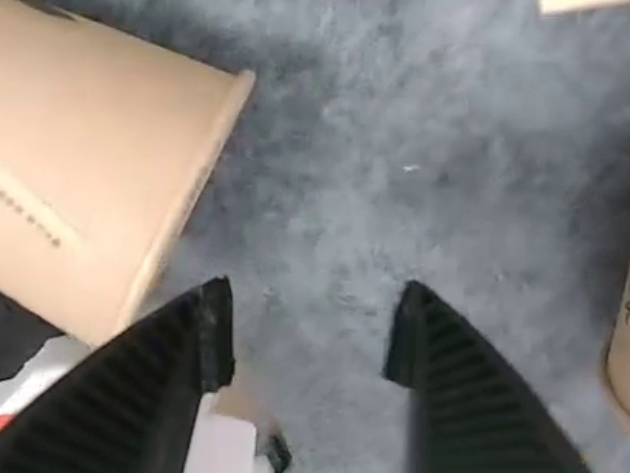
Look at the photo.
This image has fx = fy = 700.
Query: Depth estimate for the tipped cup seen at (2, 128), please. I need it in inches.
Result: 5 inches
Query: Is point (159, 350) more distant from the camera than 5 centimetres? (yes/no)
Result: yes
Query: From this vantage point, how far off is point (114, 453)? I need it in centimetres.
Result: 9 centimetres
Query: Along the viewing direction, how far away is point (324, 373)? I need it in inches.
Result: 10 inches
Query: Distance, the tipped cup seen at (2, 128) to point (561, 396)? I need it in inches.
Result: 8 inches
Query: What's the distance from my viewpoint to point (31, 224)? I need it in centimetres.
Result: 14 centimetres
